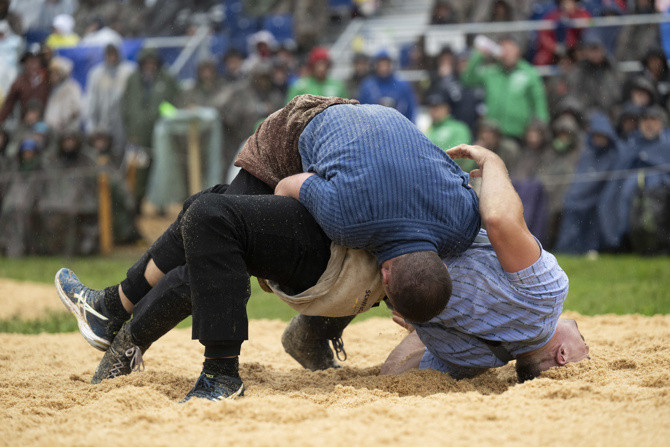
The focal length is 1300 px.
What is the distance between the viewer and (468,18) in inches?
790

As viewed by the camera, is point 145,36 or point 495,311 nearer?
point 495,311

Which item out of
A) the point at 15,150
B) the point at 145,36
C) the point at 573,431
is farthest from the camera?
the point at 145,36

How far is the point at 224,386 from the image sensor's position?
518 centimetres

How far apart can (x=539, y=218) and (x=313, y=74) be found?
4380 mm

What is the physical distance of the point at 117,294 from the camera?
6340 millimetres

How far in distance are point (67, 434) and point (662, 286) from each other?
326 inches

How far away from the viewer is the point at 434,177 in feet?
16.8

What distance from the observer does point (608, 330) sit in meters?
8.37

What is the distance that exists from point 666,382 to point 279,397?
62.2 inches

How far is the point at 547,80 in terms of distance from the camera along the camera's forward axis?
17.4 meters

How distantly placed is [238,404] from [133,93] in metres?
15.4

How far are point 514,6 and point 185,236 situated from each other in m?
14.6

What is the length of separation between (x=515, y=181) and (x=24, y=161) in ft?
22.9

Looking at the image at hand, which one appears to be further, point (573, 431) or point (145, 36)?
point (145, 36)

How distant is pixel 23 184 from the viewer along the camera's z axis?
18.0 m

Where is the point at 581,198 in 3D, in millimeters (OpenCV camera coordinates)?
(2987, -300, 15687)

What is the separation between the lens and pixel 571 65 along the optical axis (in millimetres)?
16984

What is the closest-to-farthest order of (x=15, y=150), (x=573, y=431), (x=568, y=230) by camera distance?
1. (x=573, y=431)
2. (x=568, y=230)
3. (x=15, y=150)

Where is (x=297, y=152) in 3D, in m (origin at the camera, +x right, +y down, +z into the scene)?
(-0.17, -0.32, 5.75)

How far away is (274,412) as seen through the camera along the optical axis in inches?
182

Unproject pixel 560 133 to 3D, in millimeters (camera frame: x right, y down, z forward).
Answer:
(2843, -1137, 16328)
